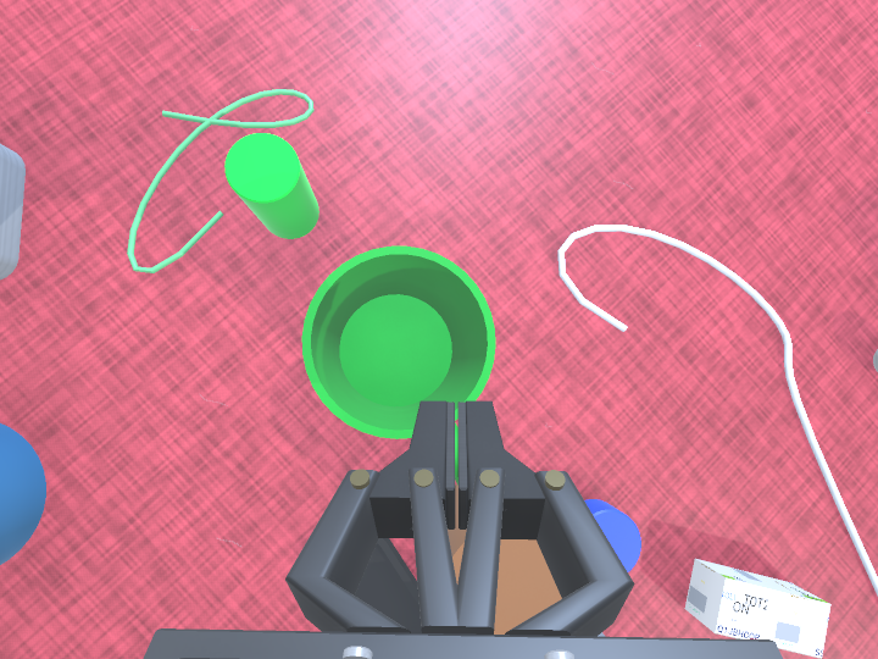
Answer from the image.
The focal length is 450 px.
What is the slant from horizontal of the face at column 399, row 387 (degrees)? 0°
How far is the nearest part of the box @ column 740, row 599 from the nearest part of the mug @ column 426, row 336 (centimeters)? 15 centimetres
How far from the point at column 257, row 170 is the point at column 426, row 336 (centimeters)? 12 centimetres
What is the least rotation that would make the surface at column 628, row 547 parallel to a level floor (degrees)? 0°
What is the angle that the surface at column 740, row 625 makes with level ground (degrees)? 0°
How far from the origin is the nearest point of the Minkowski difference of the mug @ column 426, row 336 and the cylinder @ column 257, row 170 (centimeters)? 5 centimetres
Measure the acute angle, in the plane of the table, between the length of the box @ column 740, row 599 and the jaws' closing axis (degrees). 16°
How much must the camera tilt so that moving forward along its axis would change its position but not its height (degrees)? 82°
